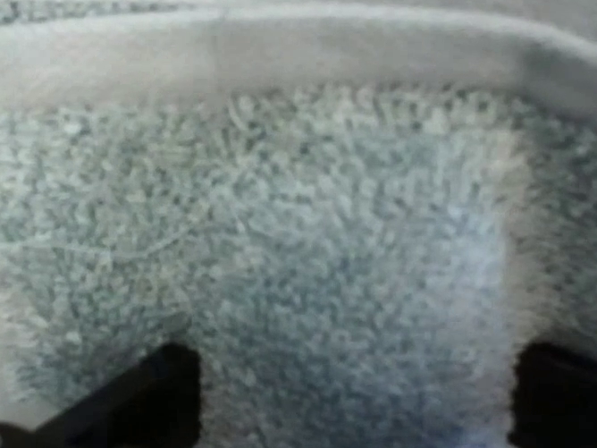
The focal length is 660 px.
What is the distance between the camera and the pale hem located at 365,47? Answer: Approx. 12.6 centimeters
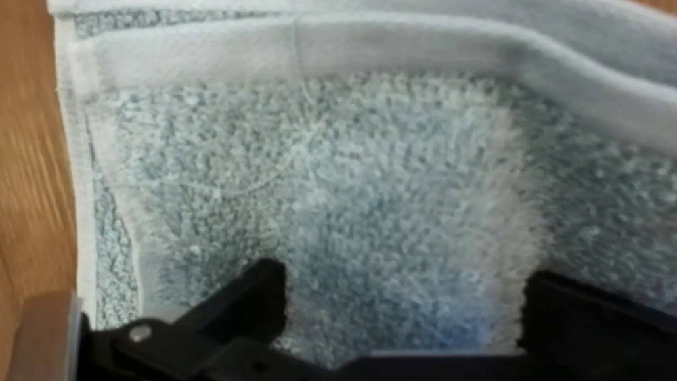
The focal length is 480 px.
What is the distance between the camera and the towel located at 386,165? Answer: Approx. 13.0 centimeters
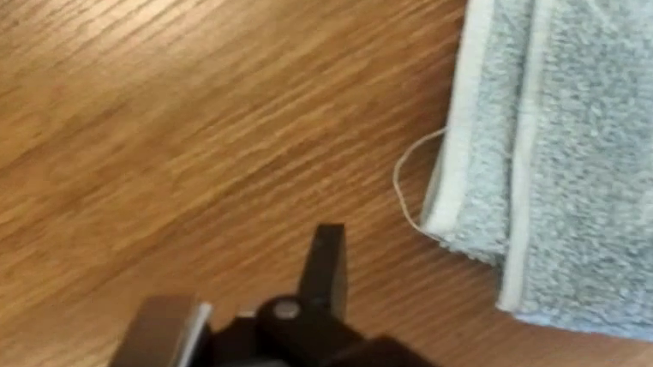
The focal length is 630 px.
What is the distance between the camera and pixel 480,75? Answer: Approx. 18.1 centimeters
